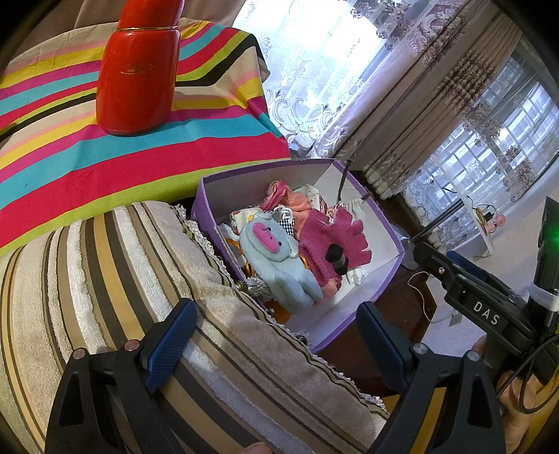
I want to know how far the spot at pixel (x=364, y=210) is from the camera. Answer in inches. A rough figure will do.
The spot at pixel (x=364, y=210) sits about 16 inches away.
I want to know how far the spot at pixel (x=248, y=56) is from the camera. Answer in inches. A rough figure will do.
The spot at pixel (x=248, y=56) sits about 13 inches away.
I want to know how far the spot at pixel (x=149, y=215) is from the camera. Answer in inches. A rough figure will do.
The spot at pixel (x=149, y=215) sits about 7 inches away.
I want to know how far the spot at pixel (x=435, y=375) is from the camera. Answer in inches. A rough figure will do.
The spot at pixel (x=435, y=375) sits about 2 inches away.
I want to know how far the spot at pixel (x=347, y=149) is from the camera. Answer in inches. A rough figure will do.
The spot at pixel (x=347, y=149) sits about 45 inches away.
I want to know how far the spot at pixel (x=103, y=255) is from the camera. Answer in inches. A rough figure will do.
The spot at pixel (x=103, y=255) sits about 5 inches away.
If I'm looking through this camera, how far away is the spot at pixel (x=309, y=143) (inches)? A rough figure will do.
About 51 inches.
